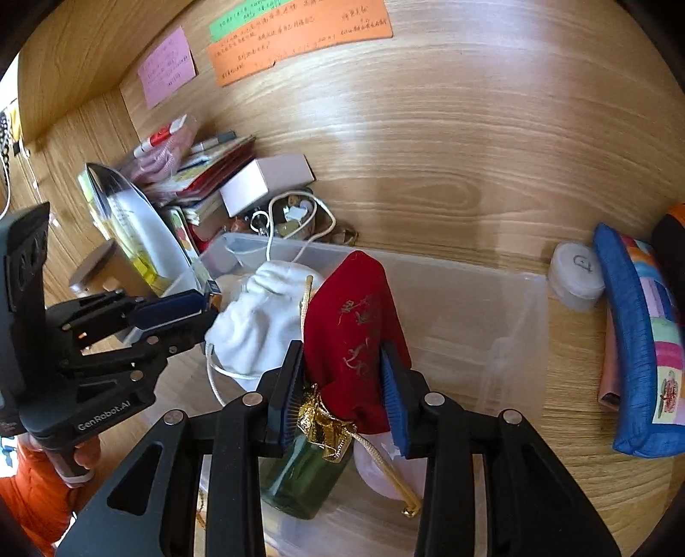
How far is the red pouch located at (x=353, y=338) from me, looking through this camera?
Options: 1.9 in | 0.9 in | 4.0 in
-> 4.0 in
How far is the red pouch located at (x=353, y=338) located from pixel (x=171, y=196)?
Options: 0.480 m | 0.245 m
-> 0.245 m
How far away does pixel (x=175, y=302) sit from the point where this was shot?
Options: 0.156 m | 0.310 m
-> 0.156 m
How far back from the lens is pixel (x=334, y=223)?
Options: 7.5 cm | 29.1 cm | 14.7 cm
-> 29.1 cm
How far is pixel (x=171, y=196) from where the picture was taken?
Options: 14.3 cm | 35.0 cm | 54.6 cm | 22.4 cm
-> 22.4 cm
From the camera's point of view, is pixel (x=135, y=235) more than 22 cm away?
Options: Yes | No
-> Yes
